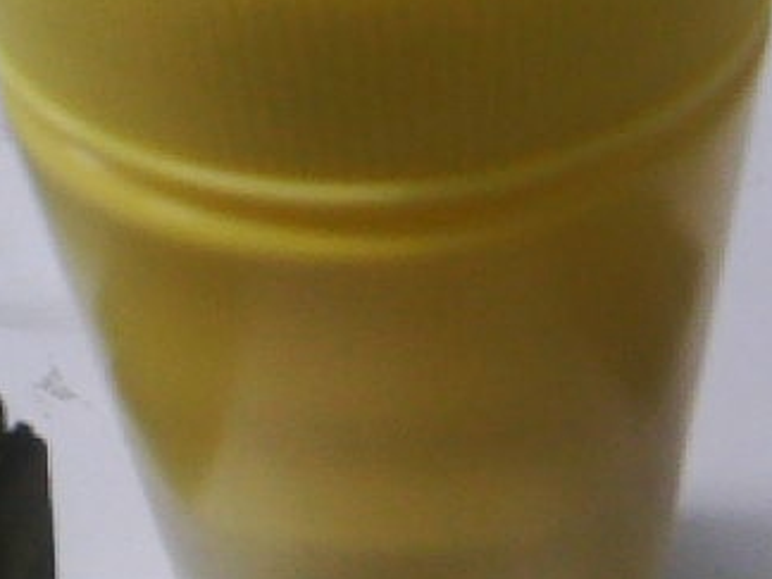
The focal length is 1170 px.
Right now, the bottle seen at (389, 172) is 5.0 centimeters from the gripper tips.
